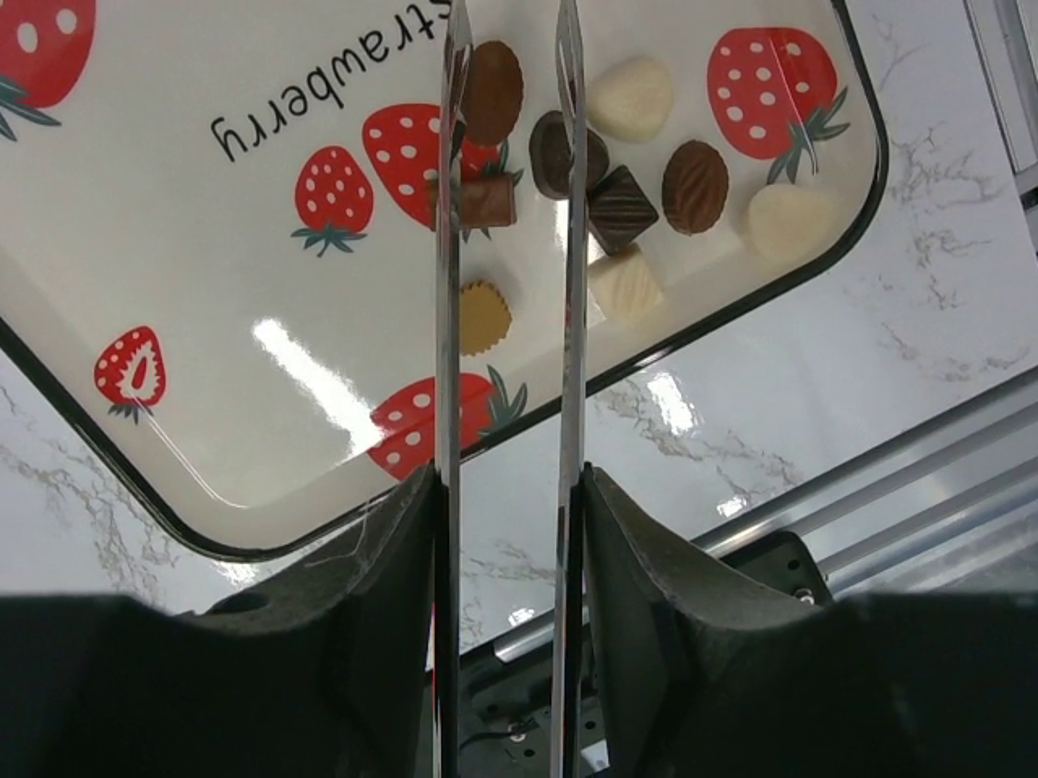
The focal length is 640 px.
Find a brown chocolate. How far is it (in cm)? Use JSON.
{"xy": [492, 101], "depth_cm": 23.3}
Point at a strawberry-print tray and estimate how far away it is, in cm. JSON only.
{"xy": [218, 255], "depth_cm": 26.6}
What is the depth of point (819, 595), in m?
0.329
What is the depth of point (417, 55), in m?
0.242
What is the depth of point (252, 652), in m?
0.046
